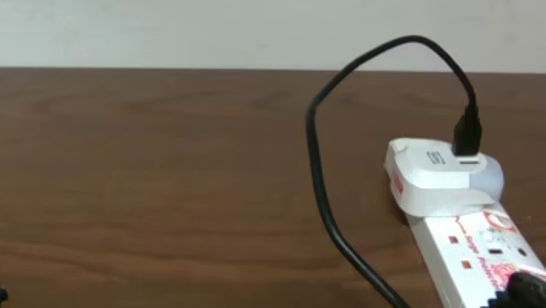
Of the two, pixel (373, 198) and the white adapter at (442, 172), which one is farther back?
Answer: pixel (373, 198)
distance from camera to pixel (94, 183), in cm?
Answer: 41
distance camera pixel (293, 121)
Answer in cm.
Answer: 51
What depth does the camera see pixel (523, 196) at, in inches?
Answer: 17
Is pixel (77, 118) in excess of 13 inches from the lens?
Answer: Yep.
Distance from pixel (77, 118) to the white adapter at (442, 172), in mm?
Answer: 357
